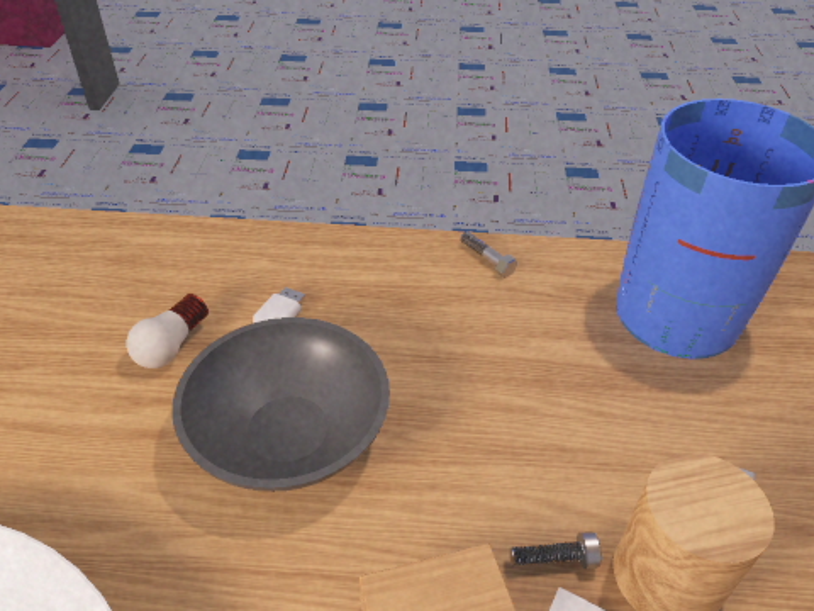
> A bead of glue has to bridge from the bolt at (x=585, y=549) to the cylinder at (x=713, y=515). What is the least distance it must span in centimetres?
0.7
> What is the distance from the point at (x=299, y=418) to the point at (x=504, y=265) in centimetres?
16.0
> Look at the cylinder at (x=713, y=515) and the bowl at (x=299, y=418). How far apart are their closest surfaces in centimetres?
11.4
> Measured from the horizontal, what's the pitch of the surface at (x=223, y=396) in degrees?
39
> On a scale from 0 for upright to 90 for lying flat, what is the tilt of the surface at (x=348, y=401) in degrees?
54
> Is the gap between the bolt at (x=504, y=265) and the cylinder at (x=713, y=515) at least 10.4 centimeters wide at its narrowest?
Yes
